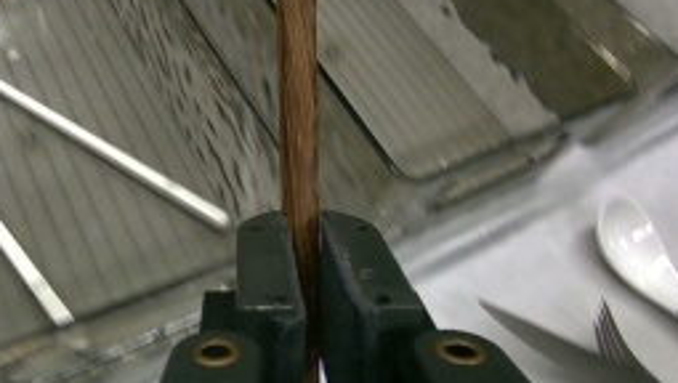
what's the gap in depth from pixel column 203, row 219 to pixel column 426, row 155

It's 0.071 m farther away.

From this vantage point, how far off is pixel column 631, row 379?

Its depth is about 0.285 m.

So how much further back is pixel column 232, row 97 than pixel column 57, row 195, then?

Just about 0.047 m.

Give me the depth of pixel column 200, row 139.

Around 0.292 m.

